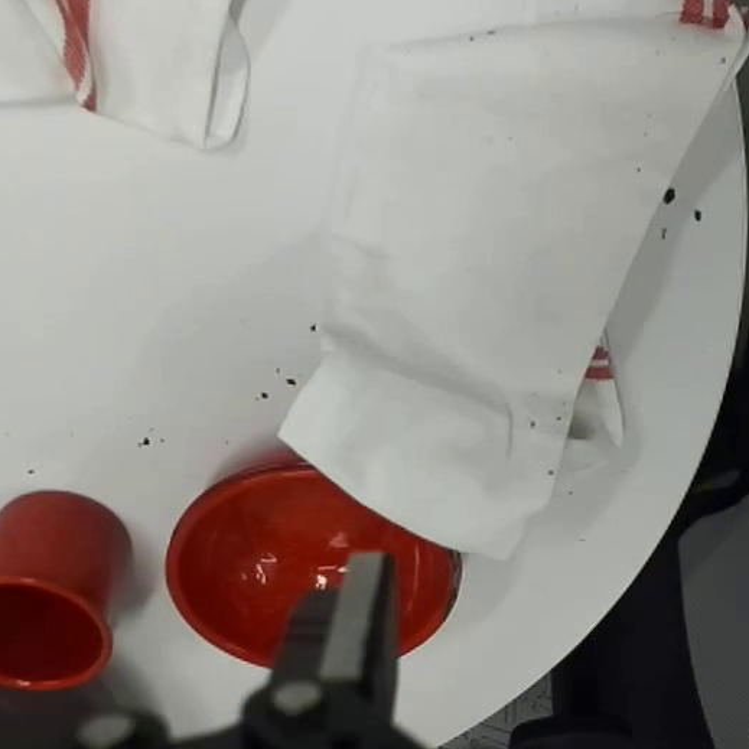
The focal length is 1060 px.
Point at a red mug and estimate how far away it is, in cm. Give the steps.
Position in the image: (23, 621)
Edge pixels: (14, 688), (49, 490)
Size in pixels = sqrt((49 - 14)^2 + (688 - 490)^2) = 201 px
True size: about 11.2 cm
Depth = focal length * true size / size in pixels = 1060 * 11.2 / 201 = 59.1 cm
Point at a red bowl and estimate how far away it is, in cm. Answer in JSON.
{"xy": [273, 527], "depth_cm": 62.1}
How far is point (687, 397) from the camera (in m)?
0.577
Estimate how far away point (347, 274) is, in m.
0.516
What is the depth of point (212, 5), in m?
0.434
